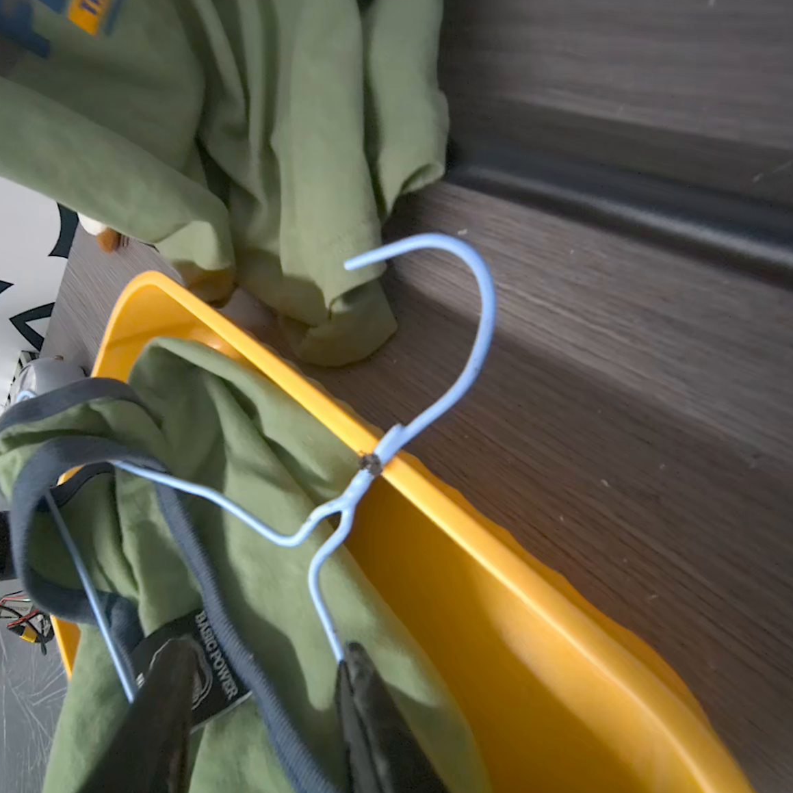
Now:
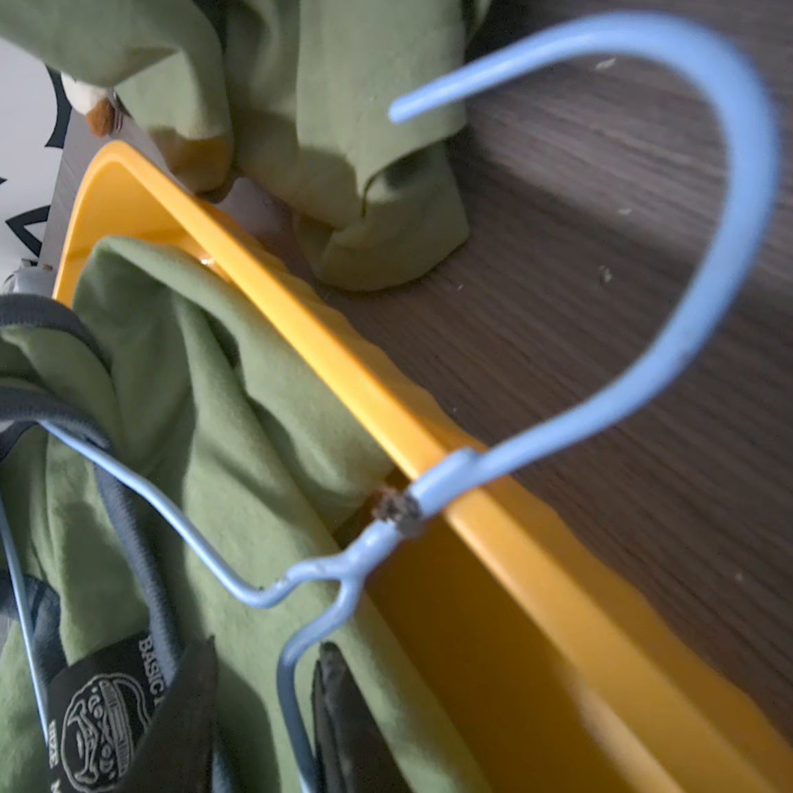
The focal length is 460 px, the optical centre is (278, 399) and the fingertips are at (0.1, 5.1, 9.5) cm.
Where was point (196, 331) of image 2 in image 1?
[223, 397]
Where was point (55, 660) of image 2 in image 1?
[134, 637]
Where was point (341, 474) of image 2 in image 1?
[329, 476]
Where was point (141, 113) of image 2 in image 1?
[166, 251]
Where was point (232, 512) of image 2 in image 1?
[261, 508]
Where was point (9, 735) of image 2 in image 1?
[94, 706]
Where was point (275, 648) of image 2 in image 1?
[302, 571]
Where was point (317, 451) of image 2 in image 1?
[313, 465]
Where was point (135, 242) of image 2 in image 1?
[177, 340]
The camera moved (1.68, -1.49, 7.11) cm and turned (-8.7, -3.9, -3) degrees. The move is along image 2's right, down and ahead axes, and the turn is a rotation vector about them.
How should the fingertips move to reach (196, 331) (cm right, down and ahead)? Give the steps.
In image 1: (223, 397)
Lens distortion: small
Corrected for the turn = (223, 397) rotated by (8.7, 3.9, 3) degrees = (256, 325)
Parallax in x = 256 − 196 = 60 px
Pixels from centre = 256 − 278 = -22 px
Depth = (focal length × move right − pixels from centre × move ahead) / parallax = (460 × 1.68 − (-22) × 7.11) / 60 = (772.8 − (-156.42)) / 60 = 929.22 / 60 = 15.5 cm
Right of the camera ≈ -2.7 cm
Down from the camera ≈ -2.1 cm
From the fingertips = (right, down, depth) − fingertips = (-2.7, -2.1, 15.5) − (0.1, 5.1, 9.5) = (-2.8, -7.2, 6.0) cm
Between the fingers? no
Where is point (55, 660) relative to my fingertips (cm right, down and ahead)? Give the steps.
In image 1: (134, 637)
Lens distortion: small
Corrected for the turn = (134, 637) rotated by (8.7, 3.9, 3) degrees = (166, 545)
Parallax in y = 545 − 660 = -115 px
Pixels from centre = 545 − 399 = 146 px
Depth = (focal length × move down − pixels from centre × move ahead) / parallax = (460 × (-1.49) − 146 × 7.11) / (-115) = (-685.4 − 1038.06) / (-115) = -1723.46 / (-115) = 15.0 cm
Right of the camera ≈ -7.2 cm
Down from the camera ≈ 7.9 cm
From the fingertips = (right, down, depth) − fingertips = (-7.2, 7.9, 15.0) − (0.1, 5.1, 9.5) = (-7.3, 2.8, 5.5) cm
Between the fingers? no
